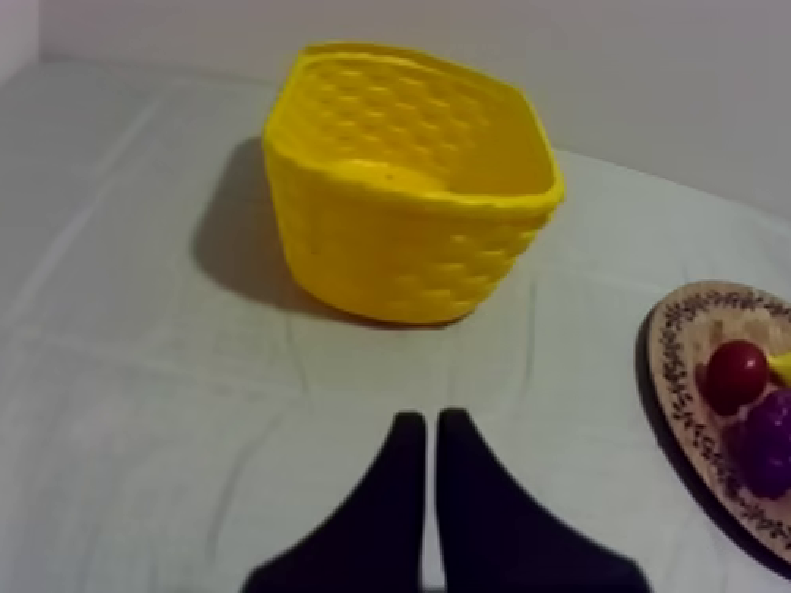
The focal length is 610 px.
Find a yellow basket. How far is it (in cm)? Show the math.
Location: (433, 231)
Endpoints: (263, 142), (536, 232)
Size in the image = √((536 − 263)² + (232 − 142)²) = 287 px
Physical size ≈ 17.3 cm
Distance = focal length × physical size / size in the image = 610 × 17.3 / 287 = 36.8 cm
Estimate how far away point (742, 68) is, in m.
0.626
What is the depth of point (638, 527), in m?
0.333
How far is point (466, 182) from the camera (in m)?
0.529
